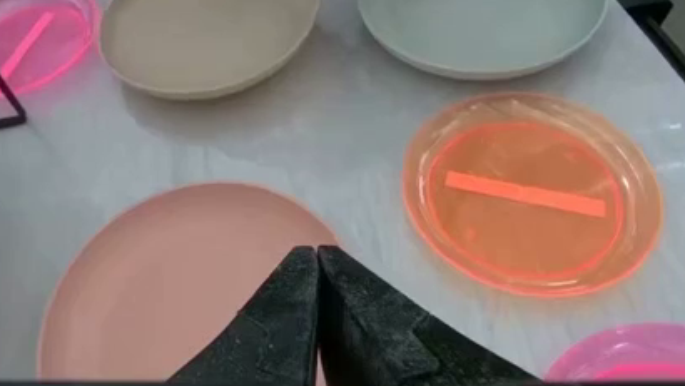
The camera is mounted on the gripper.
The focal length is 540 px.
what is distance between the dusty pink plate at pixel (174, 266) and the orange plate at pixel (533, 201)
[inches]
9.7 inches.
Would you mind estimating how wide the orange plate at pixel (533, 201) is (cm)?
16.1 centimetres.
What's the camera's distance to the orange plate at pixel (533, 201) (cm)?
36.2 centimetres.
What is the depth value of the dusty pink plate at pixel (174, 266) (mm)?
373 millimetres.
